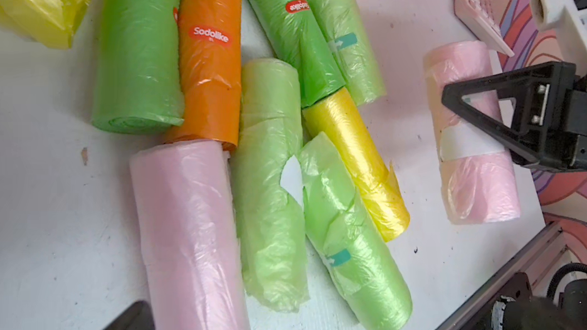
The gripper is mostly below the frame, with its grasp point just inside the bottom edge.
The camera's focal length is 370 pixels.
the yellow roll seen at [331, 118] depth from viewpoint: 309 mm
side offset from the gripper to the green roll seen at [342, 232]: right by 6 mm
fingertips to the green roll seen at [342, 232] along approach axis: 148 mm
the pink roll seen at [190, 250] depth: 200 mm
side offset from the gripper to the pink roll seen at [190, 250]: left by 77 mm
